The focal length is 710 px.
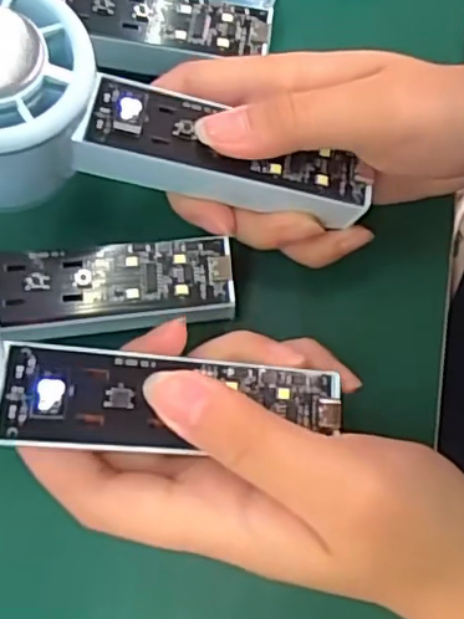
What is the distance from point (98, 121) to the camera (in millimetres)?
222

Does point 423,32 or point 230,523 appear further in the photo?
point 423,32

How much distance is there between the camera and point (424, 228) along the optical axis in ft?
0.90

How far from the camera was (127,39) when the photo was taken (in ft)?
0.87

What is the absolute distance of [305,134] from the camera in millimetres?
215

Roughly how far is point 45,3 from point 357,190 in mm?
114

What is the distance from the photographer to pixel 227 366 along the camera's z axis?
213 mm

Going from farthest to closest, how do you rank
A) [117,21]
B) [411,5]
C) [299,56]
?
[411,5]
[117,21]
[299,56]

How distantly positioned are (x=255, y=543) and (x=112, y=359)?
0.206ft

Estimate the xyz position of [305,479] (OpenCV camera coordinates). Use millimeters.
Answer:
(19, 43, 190)

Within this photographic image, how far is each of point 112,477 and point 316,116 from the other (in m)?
0.12

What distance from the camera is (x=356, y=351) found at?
28.8 centimetres

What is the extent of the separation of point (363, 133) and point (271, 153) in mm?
30

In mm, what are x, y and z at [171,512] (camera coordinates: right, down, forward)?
(-16, 55, 208)

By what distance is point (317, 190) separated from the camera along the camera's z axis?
0.23 m

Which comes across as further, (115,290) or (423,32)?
(423,32)

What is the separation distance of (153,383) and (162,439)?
16 millimetres

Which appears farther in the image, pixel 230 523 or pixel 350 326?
pixel 350 326

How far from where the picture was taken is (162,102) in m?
0.23

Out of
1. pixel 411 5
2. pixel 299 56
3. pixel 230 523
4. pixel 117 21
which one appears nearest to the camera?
pixel 230 523

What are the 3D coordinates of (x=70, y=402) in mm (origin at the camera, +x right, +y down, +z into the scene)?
(-42, 23, 199)

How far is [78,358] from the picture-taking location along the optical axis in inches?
7.96

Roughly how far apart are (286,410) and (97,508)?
59mm
